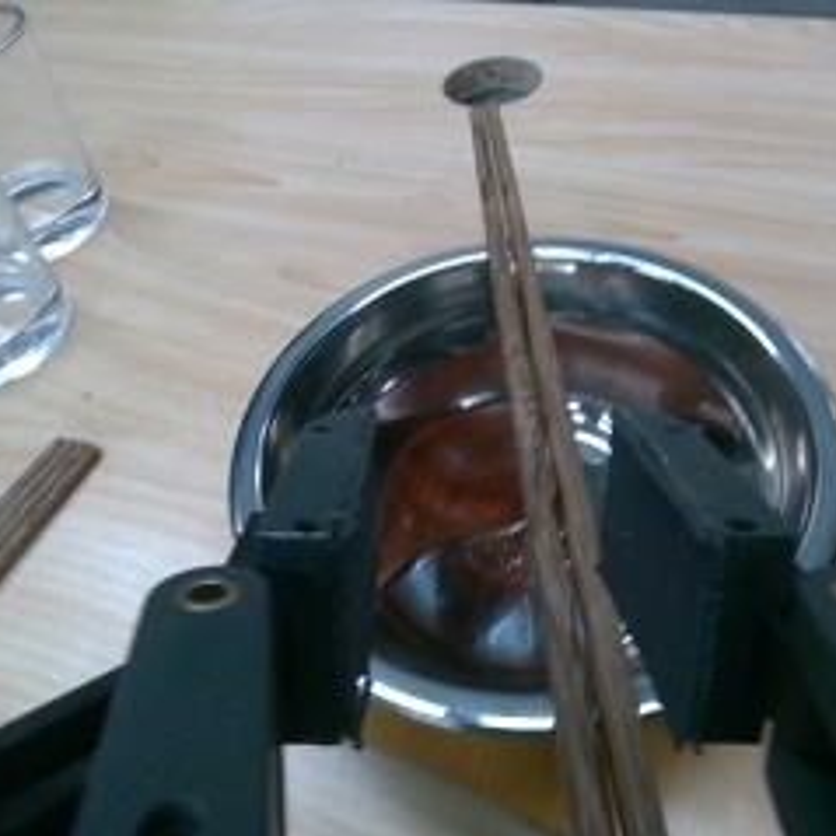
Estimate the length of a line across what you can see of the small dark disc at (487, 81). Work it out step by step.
True span ≈ 4.8 cm
Edge pixels: (442, 86), (539, 76)
Span in pixels = √((539 − 442)² + (86 − 76)²) = 98 px
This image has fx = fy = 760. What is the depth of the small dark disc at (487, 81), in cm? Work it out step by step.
Depth = focal length × true span / span in pixels = 760 × 4.8 / 98 = 37.2 cm
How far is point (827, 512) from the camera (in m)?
0.149
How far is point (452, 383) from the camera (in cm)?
22.1
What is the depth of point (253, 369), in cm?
27.0
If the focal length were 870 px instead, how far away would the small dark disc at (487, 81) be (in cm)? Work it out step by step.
Depth = focal length × true span / span in pixels = 870 × 4.8 / 98 = 42.6 cm
